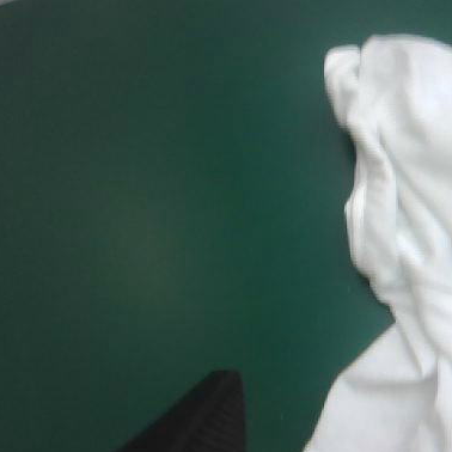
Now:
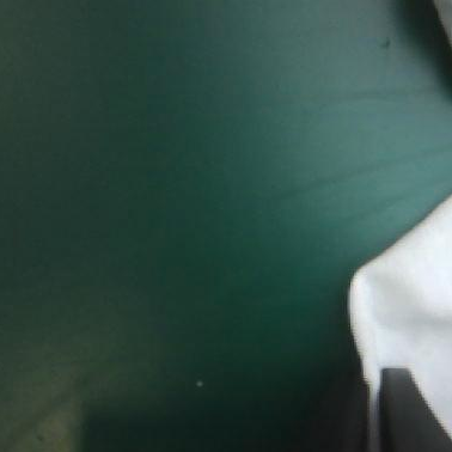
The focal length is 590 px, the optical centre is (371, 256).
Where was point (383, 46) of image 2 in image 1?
[350, 285]
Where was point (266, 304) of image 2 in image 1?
[307, 386]
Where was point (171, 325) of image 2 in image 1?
[273, 395]
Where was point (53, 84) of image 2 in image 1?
[236, 311]
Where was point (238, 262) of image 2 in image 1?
[297, 370]
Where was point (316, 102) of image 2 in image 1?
[325, 308]
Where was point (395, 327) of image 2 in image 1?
[356, 392]
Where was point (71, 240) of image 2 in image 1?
[239, 365]
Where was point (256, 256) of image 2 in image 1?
[303, 367]
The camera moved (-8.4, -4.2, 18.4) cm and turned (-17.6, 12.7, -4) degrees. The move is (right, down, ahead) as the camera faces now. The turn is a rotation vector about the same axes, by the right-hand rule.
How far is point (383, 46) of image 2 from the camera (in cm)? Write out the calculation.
Match in image 1: (350, 285)
Lens distortion: small
Corrected for the turn = (350, 285) rotated by (17.6, -12.7, 4) degrees = (216, 91)
Shift in x = 216 − 383 = -167 px
Pixels from centre = 216 − 371 = -155 px
Depth = (focal length × move right − pixels from centre × move ahead) ÷ shift = (590 × (-8.4) − (-155) × 18.4) ÷ (-167) = (-4956 − (-2852)) ÷ (-167) = -2104 ÷ (-167) = 12.6 cm
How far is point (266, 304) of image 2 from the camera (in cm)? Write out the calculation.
Match in image 1: (307, 386)
Lens distortion: small
Corrected for the turn = (307, 386) rotated by (17.6, -12.7, 4) degrees = (168, 194)
Shift in y = 194 − 304 = -110 px
Pixels from centre = 194 − 256 = -62 px
Depth = (focal length × move down − pixels from centre × move ahead) ÷ shift = (590 × (-4.2) − (-62) × 18.4) ÷ (-110) = (-2478 − (-1140.8)) ÷ (-110) = -1337.2 ÷ (-110) = 12.2 cm
